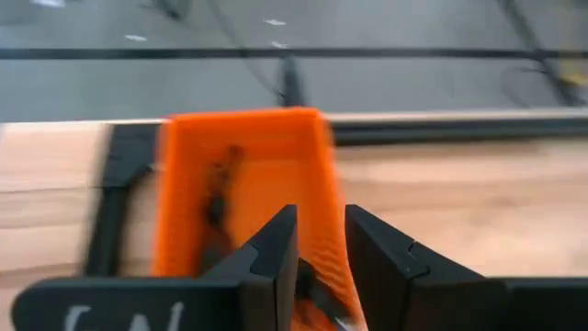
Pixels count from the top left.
Find the left/right offset of the orange bin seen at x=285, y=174 relative to the tips of the gripper. In cm, please. Roughly is fine. Use signs: + is left.
=> 2
how far forward along the tool axis is the orange bin relative to the finger tips
In cm, please. Roughly is fine.
=> 14
